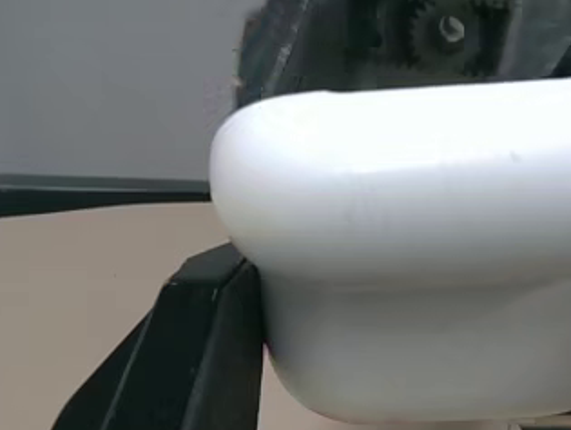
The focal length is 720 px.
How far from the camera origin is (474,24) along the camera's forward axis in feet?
0.466

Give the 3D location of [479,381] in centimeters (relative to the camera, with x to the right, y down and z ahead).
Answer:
(2.5, 2.1, 8.8)

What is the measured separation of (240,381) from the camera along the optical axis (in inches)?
3.34

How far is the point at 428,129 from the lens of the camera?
7.3 cm

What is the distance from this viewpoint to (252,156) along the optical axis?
0.076m

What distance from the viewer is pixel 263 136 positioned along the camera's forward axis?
76 millimetres

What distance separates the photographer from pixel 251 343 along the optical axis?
92 millimetres

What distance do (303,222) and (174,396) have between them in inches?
0.82

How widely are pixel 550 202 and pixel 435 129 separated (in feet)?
0.045

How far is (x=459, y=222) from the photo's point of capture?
7.1 centimetres

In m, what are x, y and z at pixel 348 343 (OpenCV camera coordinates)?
(0.008, 0.016, 0.089)

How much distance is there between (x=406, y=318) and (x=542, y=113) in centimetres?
3.0

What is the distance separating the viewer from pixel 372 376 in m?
0.091

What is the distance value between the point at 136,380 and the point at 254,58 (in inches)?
2.26

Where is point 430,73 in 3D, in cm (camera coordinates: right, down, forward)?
(3.0, -3.0, 14.9)

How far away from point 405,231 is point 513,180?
0.012 metres

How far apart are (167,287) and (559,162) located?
0.045 metres

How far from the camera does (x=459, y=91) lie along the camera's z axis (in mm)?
77
